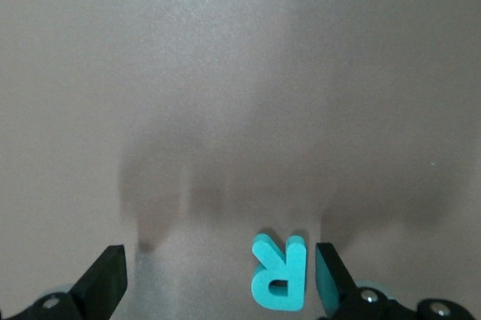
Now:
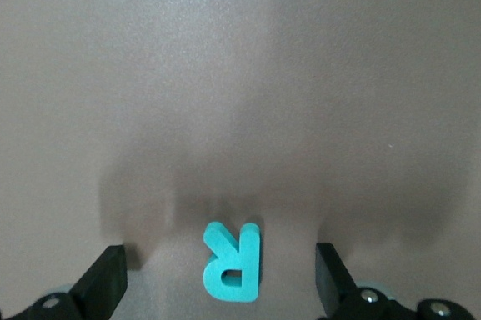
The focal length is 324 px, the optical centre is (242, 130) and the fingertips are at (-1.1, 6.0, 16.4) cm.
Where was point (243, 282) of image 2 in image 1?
[289, 292]
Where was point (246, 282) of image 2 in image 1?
[292, 292]
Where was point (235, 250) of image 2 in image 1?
[282, 262]
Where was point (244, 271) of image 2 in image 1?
[290, 282]
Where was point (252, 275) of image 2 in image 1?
[298, 286]
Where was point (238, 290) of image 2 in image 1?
[285, 300]
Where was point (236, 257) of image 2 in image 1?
[283, 269]
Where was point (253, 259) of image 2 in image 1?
[299, 271]
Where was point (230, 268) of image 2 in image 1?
[277, 278]
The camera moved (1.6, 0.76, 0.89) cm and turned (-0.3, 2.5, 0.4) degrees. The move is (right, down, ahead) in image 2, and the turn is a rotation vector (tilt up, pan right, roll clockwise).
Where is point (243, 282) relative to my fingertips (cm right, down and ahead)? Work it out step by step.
In image 1: (289, 292)
Lens distortion: small
Without the rotation = (289, 292) rotated by (0.3, -2.5, -0.4) degrees = (276, 289)
Shift in x = 276 - 243 = 33 px
Pixels from centre = 276 - 242 = 34 px
Depth = (focal length * move right - pixels from centre * move ahead) / shift = (324 * 1.6 - 34 * 0.89) / 33 = (518.4 - 30.26) / 33 = 488.14 / 33 = 14.8 cm
Right of the camera = (x - centre x) * depth / focal length = (243 - 242) * 14.8 / 324 = 0.0 cm
Down from the camera = (y - centre y) * depth / focal length = (282 - 130) * 14.8 / 324 = 6.9 cm
Offset = (right, down, depth) - fingertips = (0.0, 6.9, 14.8) - (-1.1, 6.0, 16.4) = (1.1, 0.9, -1.6) cm
Is that point where the fingertips would close? yes
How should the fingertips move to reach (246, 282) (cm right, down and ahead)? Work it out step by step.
In image 1: (292, 292)
Lens distortion: small
Without the rotation = (292, 292) rotated by (0.3, -2.5, -0.4) degrees = (279, 289)
Shift in x = 279 - 246 = 33 px
Pixels from centre = 279 - 242 = 37 px
Depth = (focal length * move right - pixels from centre * move ahead) / shift = (324 * 1.6 - 37 * 0.89) / 33 = (518.4 - 32.93) / 33 = 485.47 / 33 = 14.7 cm
Right of the camera = (x - centre x) * depth / focal length = (246 - 242) * 14.7 / 324 = 0.2 cm
Down from the camera = (y - centre y) * depth / focal length = (282 - 130) * 14.7 / 324 = 6.9 cm
Offset = (right, down, depth) - fingertips = (0.2, 6.9, 14.7) - (-1.1, 6.0, 16.4) = (1.3, 0.9, -1.7) cm
Is that point where the fingertips would close? yes
